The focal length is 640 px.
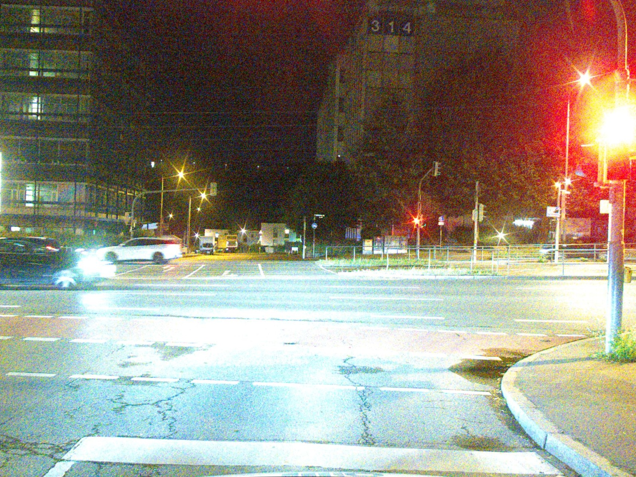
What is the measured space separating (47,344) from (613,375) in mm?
7299

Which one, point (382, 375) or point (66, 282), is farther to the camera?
point (66, 282)

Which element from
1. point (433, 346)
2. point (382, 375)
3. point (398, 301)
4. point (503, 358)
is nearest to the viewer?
point (382, 375)

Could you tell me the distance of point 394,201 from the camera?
51.5 metres

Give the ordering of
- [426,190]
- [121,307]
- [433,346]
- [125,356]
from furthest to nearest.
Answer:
[426,190]
[121,307]
[433,346]
[125,356]

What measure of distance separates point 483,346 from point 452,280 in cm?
1282

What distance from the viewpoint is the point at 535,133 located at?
5132cm

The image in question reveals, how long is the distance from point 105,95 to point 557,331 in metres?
56.3

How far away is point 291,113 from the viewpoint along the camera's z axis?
27.5 metres

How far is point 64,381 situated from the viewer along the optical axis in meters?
6.70

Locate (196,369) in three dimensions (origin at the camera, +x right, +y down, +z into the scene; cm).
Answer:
(-143, 147, 757)

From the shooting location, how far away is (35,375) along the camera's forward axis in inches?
272

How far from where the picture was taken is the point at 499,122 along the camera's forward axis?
5283cm

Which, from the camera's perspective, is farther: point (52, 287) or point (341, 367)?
point (52, 287)

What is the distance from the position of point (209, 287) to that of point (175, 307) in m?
5.75

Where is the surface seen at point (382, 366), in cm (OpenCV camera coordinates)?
(81, 156, 821)

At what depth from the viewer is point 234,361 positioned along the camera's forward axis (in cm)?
808

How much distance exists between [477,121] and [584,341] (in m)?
45.6

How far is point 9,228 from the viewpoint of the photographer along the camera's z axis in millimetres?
59428

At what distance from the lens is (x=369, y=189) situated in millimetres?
55920

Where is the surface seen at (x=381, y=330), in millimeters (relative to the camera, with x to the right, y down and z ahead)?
(1096, 1525, 11230)

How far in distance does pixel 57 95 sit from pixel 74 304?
49537 millimetres

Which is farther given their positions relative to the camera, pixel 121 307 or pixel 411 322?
pixel 121 307
